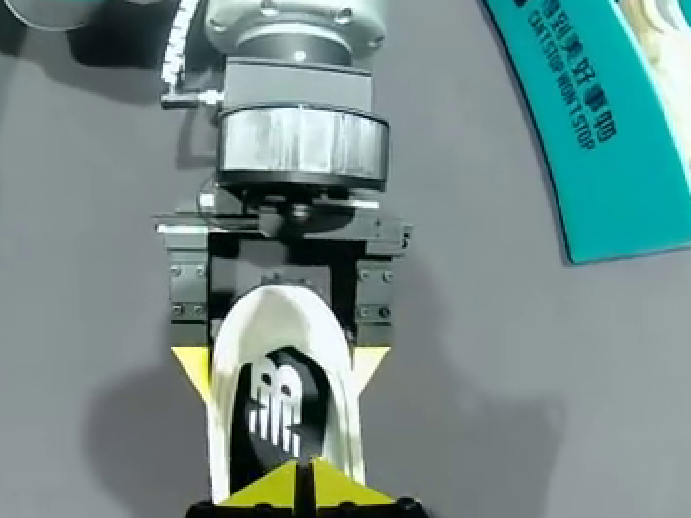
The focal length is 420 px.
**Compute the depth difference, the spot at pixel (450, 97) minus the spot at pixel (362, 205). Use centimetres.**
roughly 12 centimetres

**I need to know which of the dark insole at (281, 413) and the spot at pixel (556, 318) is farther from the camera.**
the spot at pixel (556, 318)

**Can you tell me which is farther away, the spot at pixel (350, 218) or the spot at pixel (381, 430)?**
the spot at pixel (381, 430)

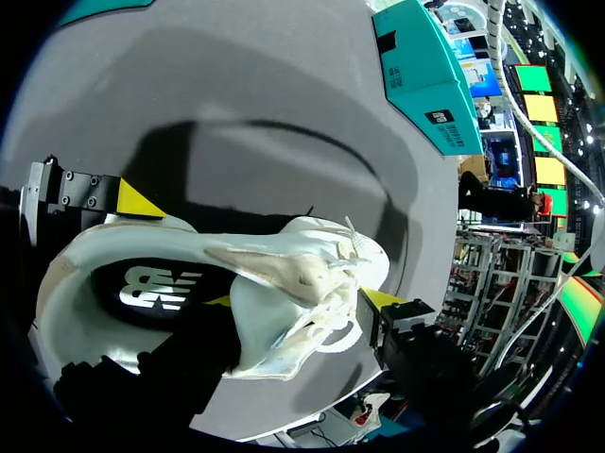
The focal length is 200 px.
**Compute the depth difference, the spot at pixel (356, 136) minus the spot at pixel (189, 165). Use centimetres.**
roughly 11 centimetres

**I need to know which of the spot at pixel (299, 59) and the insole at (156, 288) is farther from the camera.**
the spot at pixel (299, 59)

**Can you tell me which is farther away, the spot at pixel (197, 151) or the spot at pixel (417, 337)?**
the spot at pixel (197, 151)

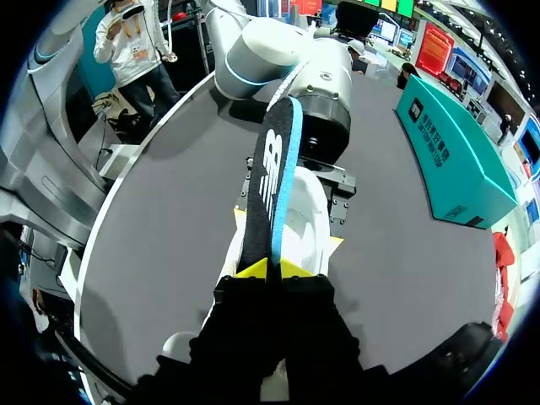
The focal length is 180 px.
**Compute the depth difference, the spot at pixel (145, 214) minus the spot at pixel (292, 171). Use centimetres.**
roughly 14 centimetres

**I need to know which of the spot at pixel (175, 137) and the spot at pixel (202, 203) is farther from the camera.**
the spot at pixel (175, 137)

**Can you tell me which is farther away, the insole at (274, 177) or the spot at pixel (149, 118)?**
the spot at pixel (149, 118)

